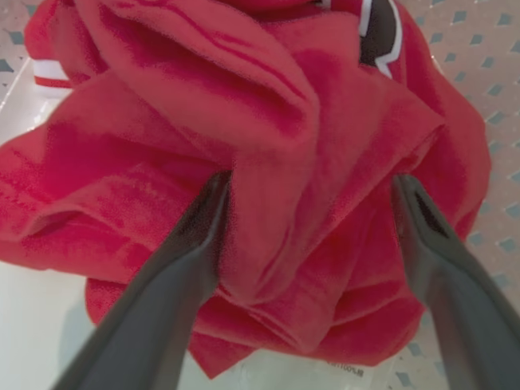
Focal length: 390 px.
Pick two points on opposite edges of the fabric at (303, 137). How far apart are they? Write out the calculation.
Real size: about 17.8 cm
Edge pixels: (26, 30), (478, 205)
Size in the image = sqrt((478 - 26)^2 + (205 - 30)^2) = 485 px
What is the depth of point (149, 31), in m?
0.092
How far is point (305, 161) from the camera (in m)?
0.091
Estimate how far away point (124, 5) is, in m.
0.086
